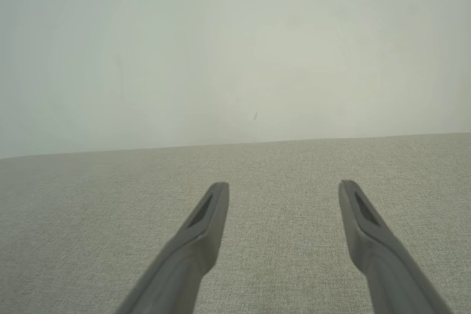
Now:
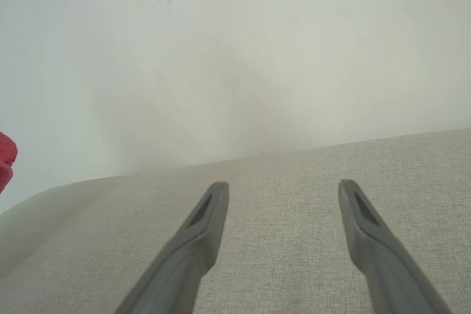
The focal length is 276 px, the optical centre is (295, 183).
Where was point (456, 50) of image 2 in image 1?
[376, 76]
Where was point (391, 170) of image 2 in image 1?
[310, 160]
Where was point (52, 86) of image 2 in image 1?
[4, 58]
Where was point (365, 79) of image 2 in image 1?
[305, 91]
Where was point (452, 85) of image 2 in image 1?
[372, 104]
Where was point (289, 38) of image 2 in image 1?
[243, 47]
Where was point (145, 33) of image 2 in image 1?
[110, 22]
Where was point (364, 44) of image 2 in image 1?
[306, 62]
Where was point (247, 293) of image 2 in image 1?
hidden
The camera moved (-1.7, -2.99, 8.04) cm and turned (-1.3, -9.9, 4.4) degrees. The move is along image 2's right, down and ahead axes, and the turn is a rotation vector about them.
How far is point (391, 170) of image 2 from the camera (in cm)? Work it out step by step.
Same point in image 1: (310, 160)
Lens distortion: small
Without the rotation = (310, 160) rotated by (1.3, 9.9, -4.4) degrees = (357, 150)
Shift in x = 357 - 391 = -34 px
Pixels from centre = 357 - 295 = 62 px
Depth = (focal length * move right - pixels from centre * move ahead) / shift = (276 * (-1.7) - 62 * 8.04) / (-34) = (-469.2 - 498.48) / (-34) = -967.68 / (-34) = 28.5 cm
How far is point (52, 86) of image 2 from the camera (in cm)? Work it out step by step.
Same point in image 1: (4, 58)
Lens distortion: too large to triangulate
Estimated depth: about 58.8 cm
